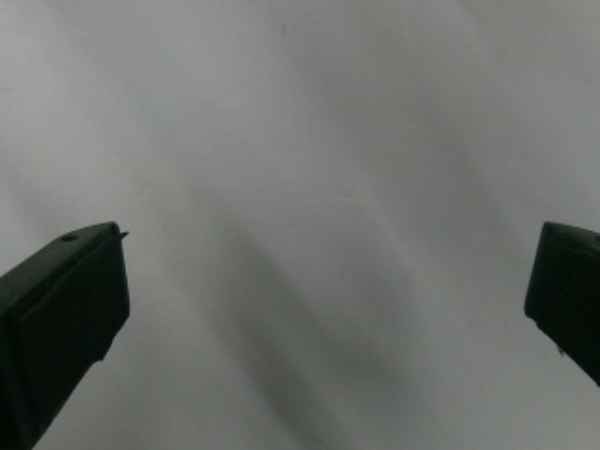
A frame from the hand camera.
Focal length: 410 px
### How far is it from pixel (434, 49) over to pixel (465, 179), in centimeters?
approx. 4.4 centimeters

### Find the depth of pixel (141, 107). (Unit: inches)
approx. 5.1 inches

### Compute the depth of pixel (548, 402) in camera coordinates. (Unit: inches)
approx. 5.9 inches

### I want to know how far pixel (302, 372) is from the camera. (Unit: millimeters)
approx. 142 millimeters

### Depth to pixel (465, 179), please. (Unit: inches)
approx. 5.5 inches

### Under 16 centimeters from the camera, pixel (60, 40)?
yes

